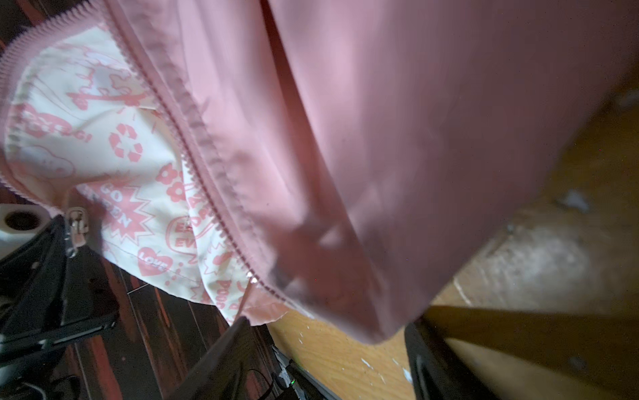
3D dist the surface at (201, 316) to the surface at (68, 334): 50.4 centimetres.
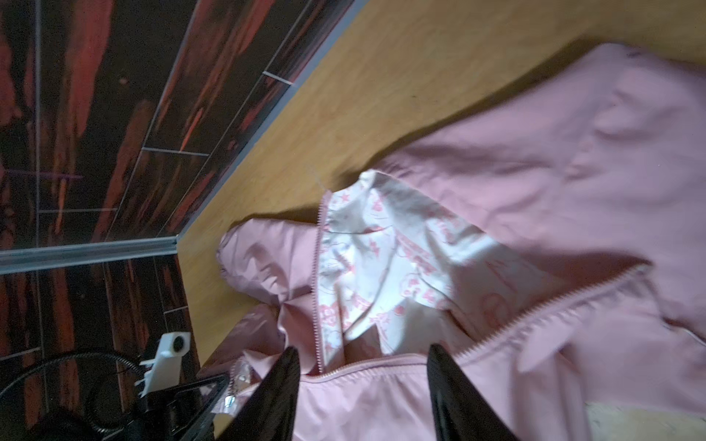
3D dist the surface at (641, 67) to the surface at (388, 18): 24.8 centimetres.
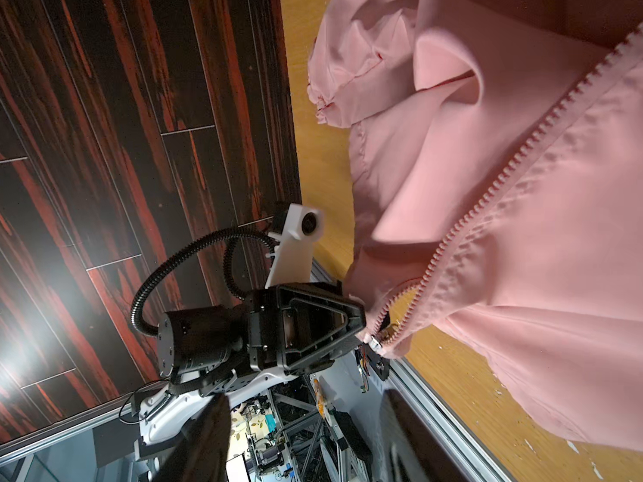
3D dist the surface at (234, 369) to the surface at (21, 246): 56.8 centimetres.
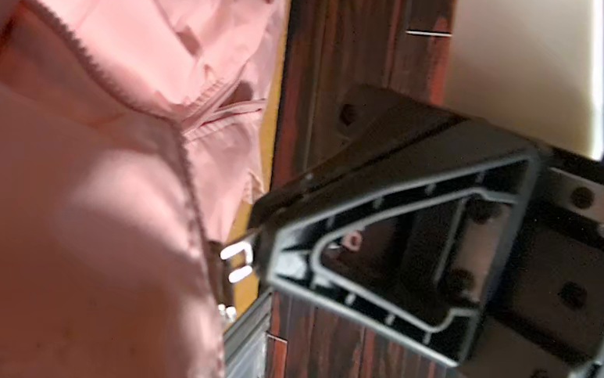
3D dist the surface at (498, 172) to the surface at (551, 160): 2.0 centimetres.
